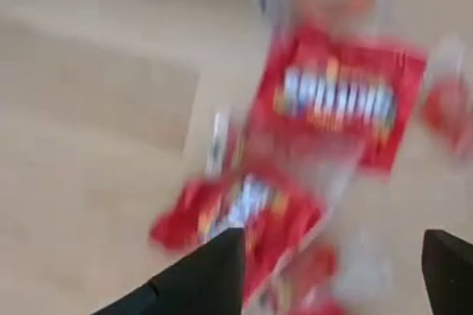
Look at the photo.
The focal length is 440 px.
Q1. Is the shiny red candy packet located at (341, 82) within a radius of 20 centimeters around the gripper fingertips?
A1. Yes

